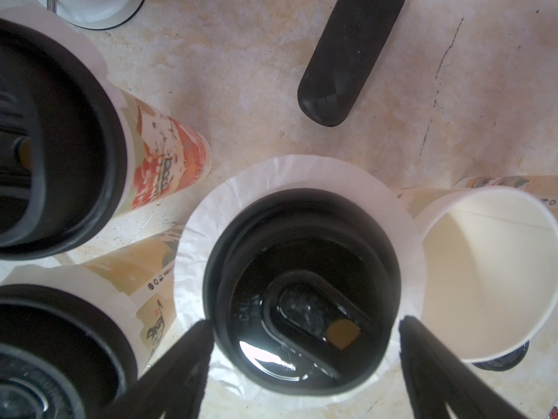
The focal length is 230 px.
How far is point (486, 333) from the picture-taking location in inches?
4.95

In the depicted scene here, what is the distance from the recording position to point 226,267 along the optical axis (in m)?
0.10

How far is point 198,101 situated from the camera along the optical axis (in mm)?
268

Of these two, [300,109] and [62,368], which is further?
[300,109]

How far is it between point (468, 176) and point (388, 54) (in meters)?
0.17

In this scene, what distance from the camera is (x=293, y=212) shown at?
0.10m

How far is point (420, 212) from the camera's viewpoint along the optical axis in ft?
0.37

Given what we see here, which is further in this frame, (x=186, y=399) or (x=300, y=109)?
(x=300, y=109)

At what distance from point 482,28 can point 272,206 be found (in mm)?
334

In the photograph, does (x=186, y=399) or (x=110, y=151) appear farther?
(x=110, y=151)

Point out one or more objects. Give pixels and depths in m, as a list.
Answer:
- black lid [301,286]: 0.092 m

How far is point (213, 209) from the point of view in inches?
4.29

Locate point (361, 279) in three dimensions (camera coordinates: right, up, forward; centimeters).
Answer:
(3.3, -2.6, 9.1)

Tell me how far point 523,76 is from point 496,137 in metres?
0.07

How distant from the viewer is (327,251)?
0.299ft

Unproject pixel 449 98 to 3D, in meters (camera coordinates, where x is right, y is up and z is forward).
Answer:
(0.201, 0.122, 0.255)

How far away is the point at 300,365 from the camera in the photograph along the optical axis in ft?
0.32

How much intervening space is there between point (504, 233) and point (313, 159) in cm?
13.5
